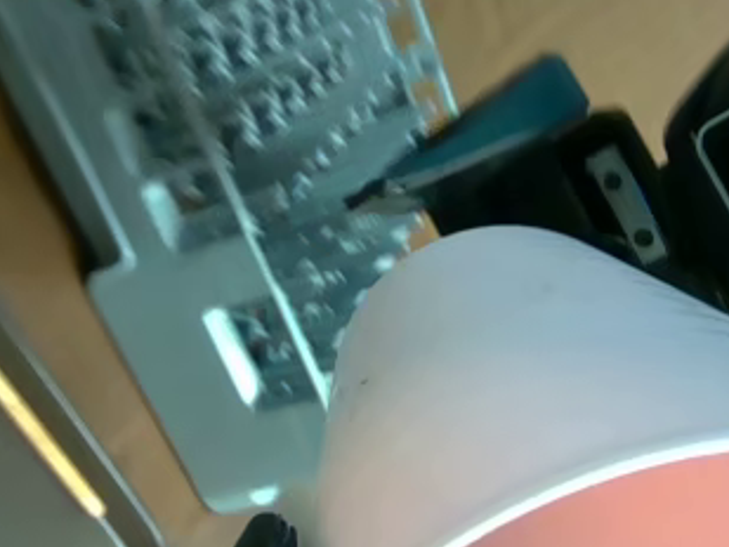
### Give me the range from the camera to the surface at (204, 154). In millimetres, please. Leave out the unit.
348

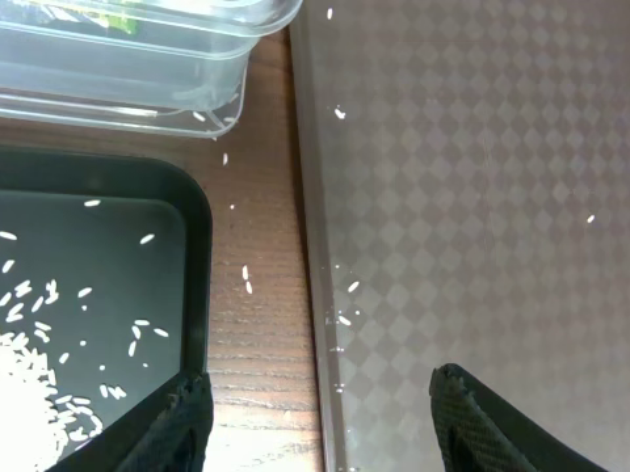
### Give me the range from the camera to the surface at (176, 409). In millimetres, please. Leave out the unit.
77

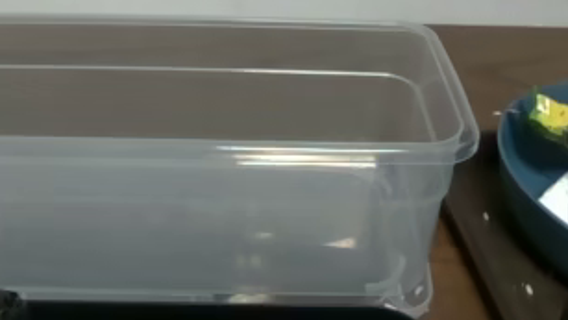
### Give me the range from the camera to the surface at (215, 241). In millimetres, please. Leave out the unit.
286

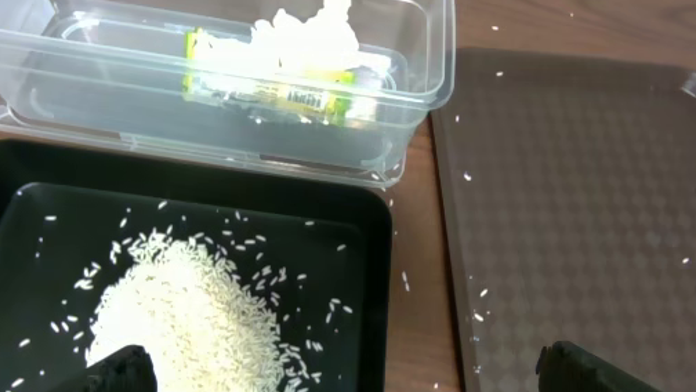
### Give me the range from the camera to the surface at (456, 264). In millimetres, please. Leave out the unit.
326

